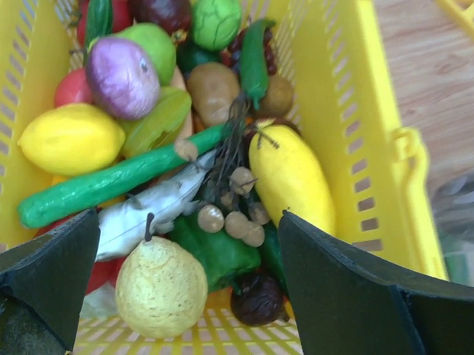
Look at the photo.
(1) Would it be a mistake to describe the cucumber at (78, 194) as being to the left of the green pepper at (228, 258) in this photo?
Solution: No
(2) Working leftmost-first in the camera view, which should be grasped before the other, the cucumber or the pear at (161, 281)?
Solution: The cucumber
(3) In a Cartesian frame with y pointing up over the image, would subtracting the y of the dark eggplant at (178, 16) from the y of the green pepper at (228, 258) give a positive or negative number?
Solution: Negative
